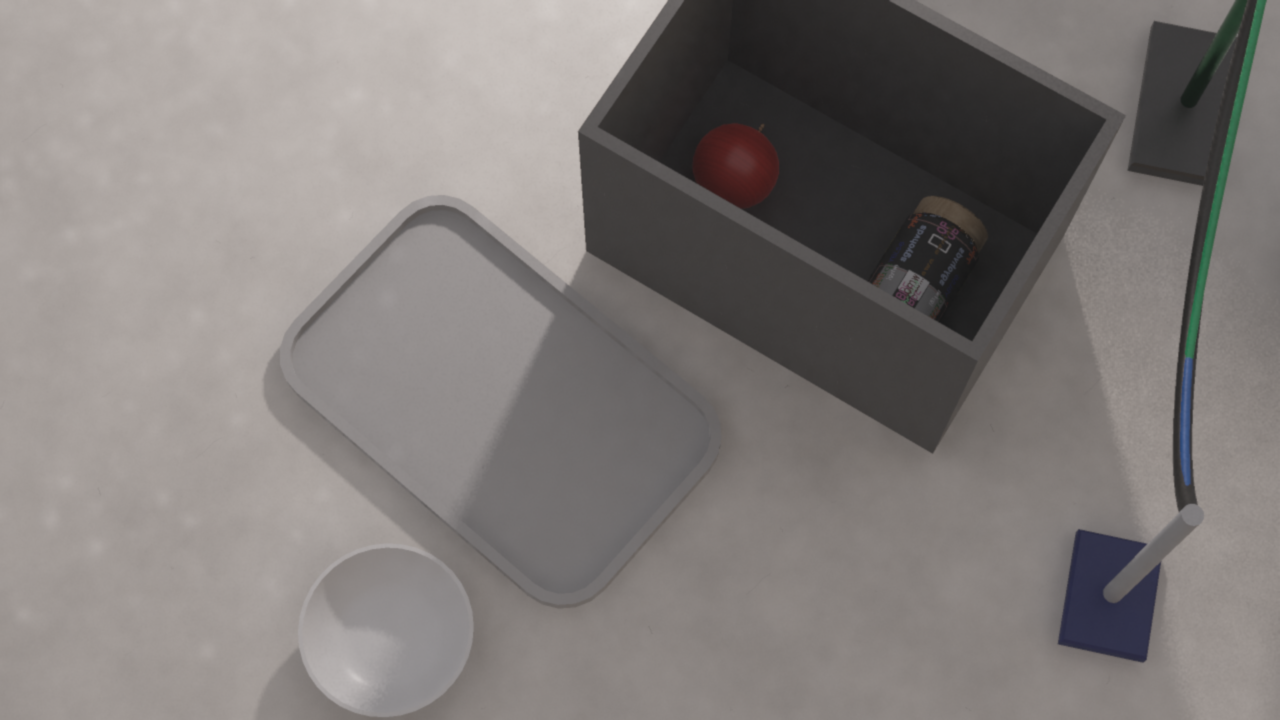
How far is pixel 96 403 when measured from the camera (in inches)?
62.11

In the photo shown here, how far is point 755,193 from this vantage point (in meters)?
1.58

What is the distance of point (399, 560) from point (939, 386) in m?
0.40

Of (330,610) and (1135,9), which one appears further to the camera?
(1135,9)

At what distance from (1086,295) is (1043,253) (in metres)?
0.23

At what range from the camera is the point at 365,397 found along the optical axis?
1.58 m

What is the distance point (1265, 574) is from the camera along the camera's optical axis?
1538 millimetres

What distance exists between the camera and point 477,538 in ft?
5.03

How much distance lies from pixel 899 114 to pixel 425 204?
35.9 centimetres

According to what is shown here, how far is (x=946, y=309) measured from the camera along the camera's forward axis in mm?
1558

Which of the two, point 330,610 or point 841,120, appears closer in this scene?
point 330,610

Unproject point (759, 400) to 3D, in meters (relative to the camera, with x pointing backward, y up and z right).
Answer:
(-1.578, -0.030, 0.088)

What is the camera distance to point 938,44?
144.9 cm

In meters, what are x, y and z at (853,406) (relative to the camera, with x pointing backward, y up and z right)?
(-1.574, -0.034, 0.157)

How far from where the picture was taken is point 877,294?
137.0 centimetres

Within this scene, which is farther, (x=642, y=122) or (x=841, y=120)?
(x=841, y=120)

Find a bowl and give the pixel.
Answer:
[385,630]

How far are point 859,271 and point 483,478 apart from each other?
1.053 feet
